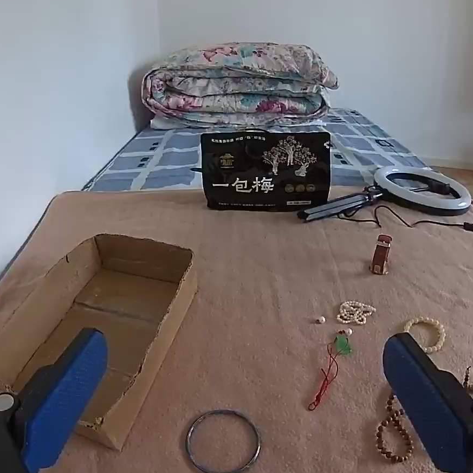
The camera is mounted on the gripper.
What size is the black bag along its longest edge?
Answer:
about 9.2 inches
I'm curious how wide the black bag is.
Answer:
about 5.8 inches
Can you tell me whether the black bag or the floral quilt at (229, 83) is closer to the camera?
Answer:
the black bag
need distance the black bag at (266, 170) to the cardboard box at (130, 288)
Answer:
about 12.5 inches
